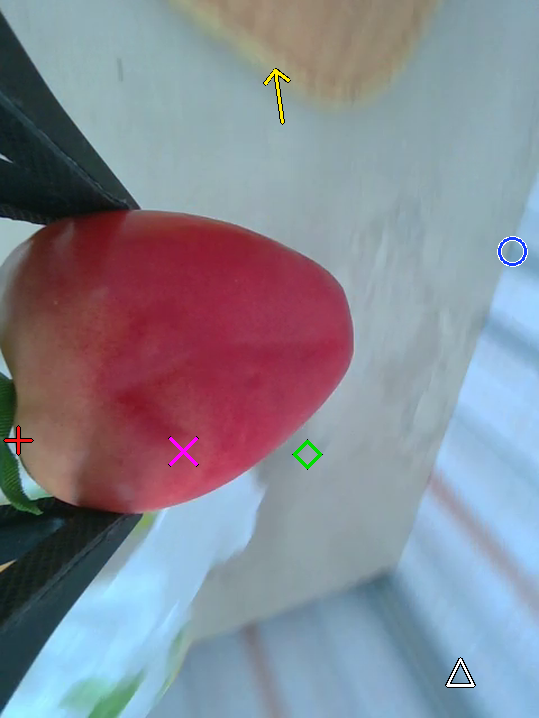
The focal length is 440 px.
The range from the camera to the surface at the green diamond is 51.9 cm.
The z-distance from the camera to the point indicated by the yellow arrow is 26.7 cm.
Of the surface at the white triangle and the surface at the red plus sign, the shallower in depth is the surface at the red plus sign.
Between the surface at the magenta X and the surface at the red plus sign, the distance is 2.9 cm.
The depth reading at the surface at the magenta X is 8.0 cm.
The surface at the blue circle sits 45.4 cm from the camera.
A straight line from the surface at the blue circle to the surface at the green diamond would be 31.6 cm long.
